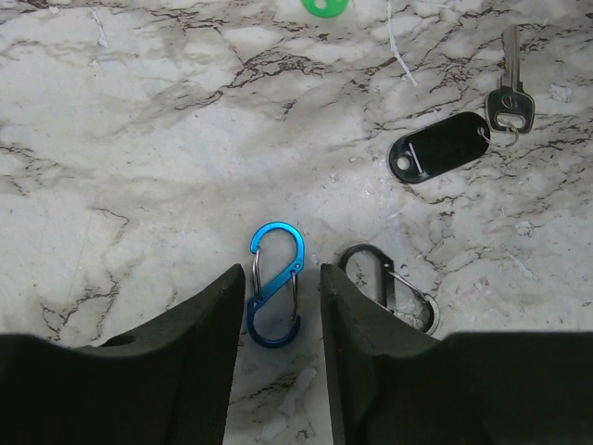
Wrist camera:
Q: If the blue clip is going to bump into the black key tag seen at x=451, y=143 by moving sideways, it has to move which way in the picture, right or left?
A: Right
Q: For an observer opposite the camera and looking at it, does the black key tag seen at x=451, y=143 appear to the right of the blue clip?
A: No
